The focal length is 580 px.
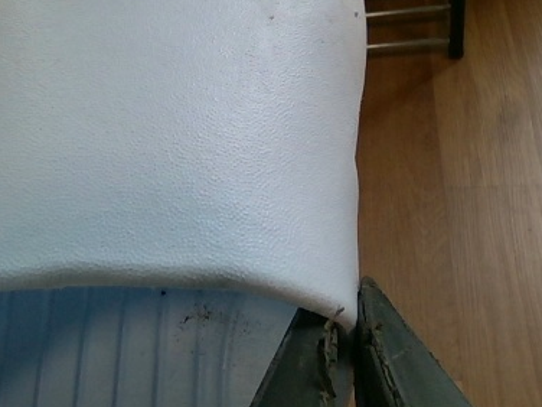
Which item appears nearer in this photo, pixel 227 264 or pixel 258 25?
pixel 227 264

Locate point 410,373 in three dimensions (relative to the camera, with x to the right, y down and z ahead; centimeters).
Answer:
(1.8, 2.2, 7.4)

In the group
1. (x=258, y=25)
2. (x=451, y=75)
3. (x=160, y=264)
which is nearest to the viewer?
(x=160, y=264)

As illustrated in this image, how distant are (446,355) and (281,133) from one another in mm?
487

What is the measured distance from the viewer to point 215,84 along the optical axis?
0.092m

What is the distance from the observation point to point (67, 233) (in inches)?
3.13

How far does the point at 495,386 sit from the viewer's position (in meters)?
0.503

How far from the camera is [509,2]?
738 mm

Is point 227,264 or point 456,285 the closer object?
point 227,264

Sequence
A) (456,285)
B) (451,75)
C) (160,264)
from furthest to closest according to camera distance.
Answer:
(451,75) → (456,285) → (160,264)

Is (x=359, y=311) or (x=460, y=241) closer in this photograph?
(x=359, y=311)

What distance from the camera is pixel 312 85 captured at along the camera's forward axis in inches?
3.87

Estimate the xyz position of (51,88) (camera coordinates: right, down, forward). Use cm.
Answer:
(-3.6, -1.9, 9.3)

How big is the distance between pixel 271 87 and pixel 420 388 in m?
0.051

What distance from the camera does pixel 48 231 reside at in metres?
0.080

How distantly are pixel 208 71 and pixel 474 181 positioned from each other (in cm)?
56.6

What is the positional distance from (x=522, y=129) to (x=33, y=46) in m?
0.624

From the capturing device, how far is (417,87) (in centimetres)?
69.1

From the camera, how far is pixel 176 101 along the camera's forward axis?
90 millimetres

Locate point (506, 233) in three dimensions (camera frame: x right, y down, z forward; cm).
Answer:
(23.8, 3.0, 57.2)

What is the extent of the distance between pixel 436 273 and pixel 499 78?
26.7 cm

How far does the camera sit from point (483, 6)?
743mm

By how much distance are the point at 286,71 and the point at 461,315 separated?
494 millimetres
